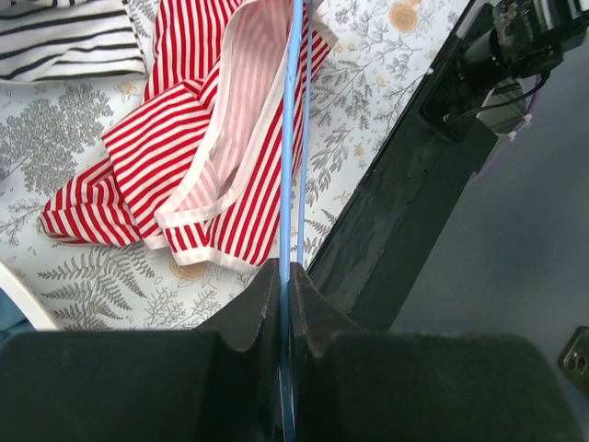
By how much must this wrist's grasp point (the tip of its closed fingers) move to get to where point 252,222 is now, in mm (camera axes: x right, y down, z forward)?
(-33, -20, 206)

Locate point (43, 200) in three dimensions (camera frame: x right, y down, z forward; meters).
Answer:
(-0.238, -0.024, 0.349)

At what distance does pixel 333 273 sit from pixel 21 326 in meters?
0.30

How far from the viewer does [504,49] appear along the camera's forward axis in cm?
38.2

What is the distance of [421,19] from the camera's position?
47.1cm

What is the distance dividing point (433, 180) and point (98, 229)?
15.24 inches

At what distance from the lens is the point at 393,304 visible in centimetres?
43.3

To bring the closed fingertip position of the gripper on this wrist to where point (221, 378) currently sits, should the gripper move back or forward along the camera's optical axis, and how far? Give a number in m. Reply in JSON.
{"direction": "back", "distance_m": 0.113}

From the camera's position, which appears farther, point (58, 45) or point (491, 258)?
point (491, 258)

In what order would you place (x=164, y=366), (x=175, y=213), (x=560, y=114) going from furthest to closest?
(x=560, y=114), (x=175, y=213), (x=164, y=366)

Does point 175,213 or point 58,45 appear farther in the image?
point 58,45

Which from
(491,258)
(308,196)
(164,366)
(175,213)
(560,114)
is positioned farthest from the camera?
(560,114)

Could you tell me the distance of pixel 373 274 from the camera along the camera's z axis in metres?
0.43

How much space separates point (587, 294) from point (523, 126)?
0.26 meters

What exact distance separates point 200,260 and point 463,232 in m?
0.34

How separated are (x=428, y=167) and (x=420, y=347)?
46.5cm

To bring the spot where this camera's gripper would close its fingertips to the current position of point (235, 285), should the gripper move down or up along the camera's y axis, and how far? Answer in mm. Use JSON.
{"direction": "down", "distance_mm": 48}

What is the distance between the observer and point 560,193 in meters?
0.51

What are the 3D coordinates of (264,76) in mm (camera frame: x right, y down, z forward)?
(-24, -154, 377)

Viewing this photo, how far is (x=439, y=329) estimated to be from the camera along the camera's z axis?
1.466 feet

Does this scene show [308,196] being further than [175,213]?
Yes

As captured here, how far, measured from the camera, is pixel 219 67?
0.35 m

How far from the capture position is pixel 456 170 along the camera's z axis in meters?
0.47

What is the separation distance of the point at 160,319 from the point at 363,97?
1.133 feet

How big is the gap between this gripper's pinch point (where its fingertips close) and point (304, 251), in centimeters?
26.2

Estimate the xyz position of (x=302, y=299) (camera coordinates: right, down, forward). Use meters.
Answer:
(0.004, 0.020, 0.098)

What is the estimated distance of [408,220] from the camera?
1.460 ft
